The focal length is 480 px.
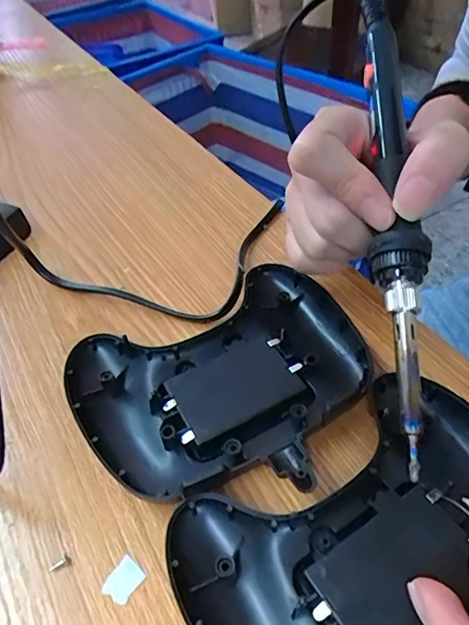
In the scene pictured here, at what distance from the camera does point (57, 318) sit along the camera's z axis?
0.842ft

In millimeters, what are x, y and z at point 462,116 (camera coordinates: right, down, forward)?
(159, -137, 338)

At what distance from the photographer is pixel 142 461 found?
19.1 cm

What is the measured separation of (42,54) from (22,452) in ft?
1.716

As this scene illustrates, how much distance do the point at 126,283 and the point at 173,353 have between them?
0.075 metres

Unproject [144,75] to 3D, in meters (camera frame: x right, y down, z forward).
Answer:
(-0.266, -0.705, 1.439)

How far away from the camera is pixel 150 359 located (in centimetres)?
21.7

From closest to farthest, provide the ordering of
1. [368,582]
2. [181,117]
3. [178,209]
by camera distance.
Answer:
[368,582]
[178,209]
[181,117]

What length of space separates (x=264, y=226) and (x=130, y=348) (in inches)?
4.92

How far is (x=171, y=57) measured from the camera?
147.6cm

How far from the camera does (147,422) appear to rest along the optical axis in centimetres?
20.5

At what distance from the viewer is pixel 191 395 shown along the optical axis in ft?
0.666

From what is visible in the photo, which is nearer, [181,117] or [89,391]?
[89,391]

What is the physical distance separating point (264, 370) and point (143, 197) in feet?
0.633

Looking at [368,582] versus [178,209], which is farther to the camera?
[178,209]

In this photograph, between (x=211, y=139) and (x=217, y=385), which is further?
(x=211, y=139)

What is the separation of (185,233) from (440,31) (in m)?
2.506

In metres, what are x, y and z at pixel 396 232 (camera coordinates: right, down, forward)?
(0.060, -0.030, 0.179)

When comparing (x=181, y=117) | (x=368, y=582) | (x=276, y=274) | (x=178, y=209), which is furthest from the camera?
(x=181, y=117)

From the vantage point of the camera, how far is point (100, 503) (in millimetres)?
186

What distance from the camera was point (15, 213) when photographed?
0.298 meters

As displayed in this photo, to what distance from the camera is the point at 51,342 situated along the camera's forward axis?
244mm

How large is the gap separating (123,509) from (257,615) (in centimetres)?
6.1
